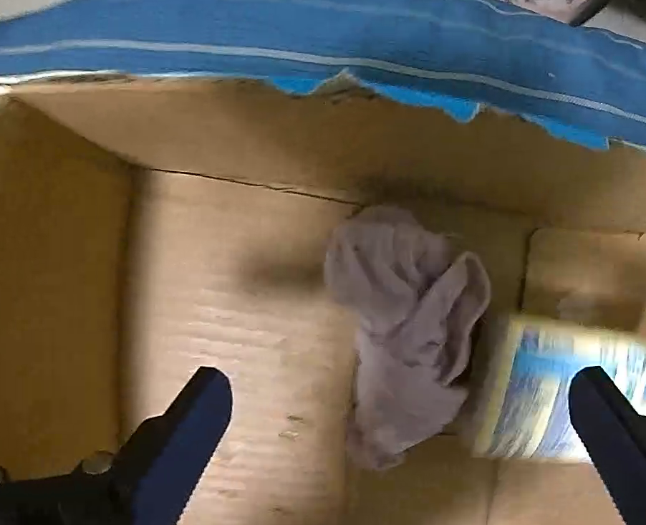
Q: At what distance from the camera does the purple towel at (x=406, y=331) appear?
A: 16.7 centimeters
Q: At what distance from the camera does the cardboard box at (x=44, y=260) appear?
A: 14.2 centimeters
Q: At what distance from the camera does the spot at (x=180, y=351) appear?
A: 20.7 centimeters
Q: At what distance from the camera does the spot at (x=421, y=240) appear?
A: 16.3 centimeters
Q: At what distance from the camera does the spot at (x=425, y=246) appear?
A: 16.4 centimeters
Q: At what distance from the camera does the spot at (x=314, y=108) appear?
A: 10.8 centimeters
